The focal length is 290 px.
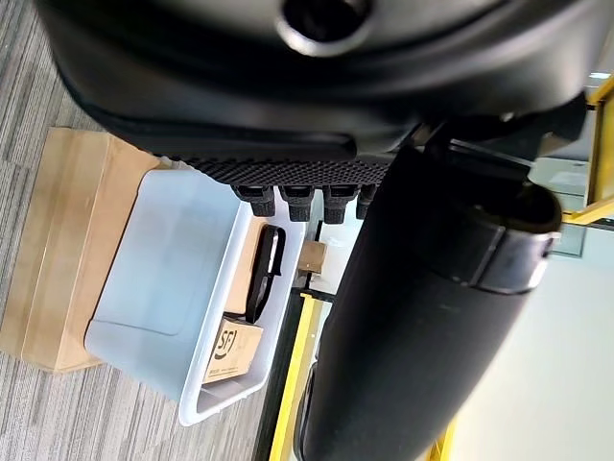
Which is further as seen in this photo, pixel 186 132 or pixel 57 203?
pixel 57 203

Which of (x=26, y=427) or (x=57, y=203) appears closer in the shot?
(x=57, y=203)

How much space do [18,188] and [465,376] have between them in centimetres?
82.0

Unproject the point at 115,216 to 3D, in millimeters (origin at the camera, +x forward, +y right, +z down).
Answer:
(611, -436, -55)

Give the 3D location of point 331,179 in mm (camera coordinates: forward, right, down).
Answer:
(94, 3, -21)

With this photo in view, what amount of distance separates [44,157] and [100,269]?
26.1 centimetres

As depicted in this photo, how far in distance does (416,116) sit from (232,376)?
0.772 meters

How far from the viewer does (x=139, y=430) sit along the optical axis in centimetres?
102.1

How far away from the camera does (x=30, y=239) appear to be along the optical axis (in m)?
0.592

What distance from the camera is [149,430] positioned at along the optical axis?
1.064 metres

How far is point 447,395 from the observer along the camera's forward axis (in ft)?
0.206

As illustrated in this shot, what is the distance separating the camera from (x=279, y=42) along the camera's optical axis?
4.4cm

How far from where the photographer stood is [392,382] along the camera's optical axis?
0.204ft

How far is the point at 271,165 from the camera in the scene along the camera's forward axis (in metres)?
0.081

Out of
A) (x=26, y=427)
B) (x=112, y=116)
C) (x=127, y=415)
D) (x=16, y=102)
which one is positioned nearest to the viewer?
(x=112, y=116)

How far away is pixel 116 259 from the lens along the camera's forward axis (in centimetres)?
62.3

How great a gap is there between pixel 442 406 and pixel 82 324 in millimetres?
748

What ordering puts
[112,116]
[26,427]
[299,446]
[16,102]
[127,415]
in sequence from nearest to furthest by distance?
[112,116]
[299,446]
[16,102]
[26,427]
[127,415]

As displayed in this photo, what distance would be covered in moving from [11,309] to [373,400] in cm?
83.7

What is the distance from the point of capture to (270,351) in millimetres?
837

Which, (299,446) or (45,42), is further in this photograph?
(45,42)

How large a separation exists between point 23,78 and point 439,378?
2.724 feet

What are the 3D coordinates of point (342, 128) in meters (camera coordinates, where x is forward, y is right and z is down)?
(0.055, 0.004, -0.022)
